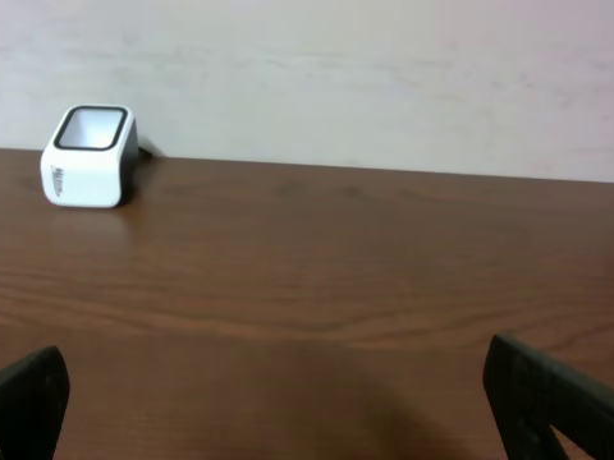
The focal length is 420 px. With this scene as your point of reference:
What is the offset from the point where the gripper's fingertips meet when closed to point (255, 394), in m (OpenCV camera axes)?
(-0.025, 0.075, 0.180)

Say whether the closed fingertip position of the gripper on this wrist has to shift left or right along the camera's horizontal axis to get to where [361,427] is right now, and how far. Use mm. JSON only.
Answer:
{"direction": "right", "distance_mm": 43}

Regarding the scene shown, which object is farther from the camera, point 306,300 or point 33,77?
point 33,77

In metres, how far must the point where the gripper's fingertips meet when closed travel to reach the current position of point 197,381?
0.21

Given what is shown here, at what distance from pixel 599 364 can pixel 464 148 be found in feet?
1.18

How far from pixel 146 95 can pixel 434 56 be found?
1.266 ft

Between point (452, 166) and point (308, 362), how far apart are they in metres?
0.43

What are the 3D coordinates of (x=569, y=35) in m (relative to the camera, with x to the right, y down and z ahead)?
(0.327, -0.244, 0.548)

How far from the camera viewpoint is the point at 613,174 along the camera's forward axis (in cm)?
65.3

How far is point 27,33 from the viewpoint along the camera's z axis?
0.50 m

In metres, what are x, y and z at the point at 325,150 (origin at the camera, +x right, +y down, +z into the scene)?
(0.025, -0.116, 0.607)

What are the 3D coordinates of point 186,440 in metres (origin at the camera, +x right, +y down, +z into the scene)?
(-0.072, 0.126, 0.242)

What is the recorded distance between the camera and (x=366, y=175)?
599 mm

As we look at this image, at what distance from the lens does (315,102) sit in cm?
57.1

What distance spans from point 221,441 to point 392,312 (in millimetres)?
177

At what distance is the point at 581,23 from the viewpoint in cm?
54.2

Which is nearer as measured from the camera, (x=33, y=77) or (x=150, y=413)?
(x=150, y=413)

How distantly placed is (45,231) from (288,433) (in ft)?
1.07

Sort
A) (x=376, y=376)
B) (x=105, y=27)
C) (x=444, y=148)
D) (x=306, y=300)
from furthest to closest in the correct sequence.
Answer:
(x=444, y=148) → (x=105, y=27) → (x=306, y=300) → (x=376, y=376)

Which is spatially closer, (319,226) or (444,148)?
(319,226)

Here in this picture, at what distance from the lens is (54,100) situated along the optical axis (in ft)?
1.79

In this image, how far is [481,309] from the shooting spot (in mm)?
374

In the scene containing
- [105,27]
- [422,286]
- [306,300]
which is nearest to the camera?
[306,300]

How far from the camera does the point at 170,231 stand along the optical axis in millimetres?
430

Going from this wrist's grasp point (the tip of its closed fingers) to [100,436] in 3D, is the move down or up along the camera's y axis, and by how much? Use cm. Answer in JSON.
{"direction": "down", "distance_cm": 8.9}

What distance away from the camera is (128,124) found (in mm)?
477

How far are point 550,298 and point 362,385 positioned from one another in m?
0.22
